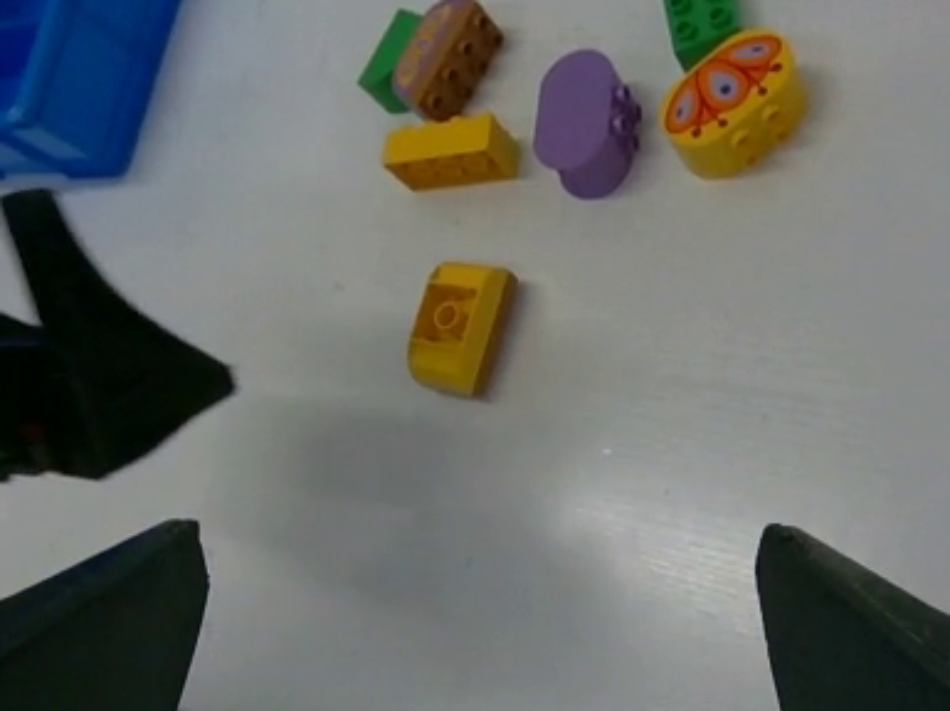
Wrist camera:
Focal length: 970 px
To the gripper's fingertips, which is closer: the brown lego at pixel (447, 58) or the yellow lego at pixel (736, 102)?
=> The yellow lego.
Seen from the wrist camera, is moving the yellow block at pixel (457, 151) toward the yellow lego at pixel (736, 102) a move to the right or to the left?
=> Right.
Would a 70 centimetres forward shift leave the gripper's fingertips beyond the yellow block at pixel (457, 151)? True or false?
=> True.
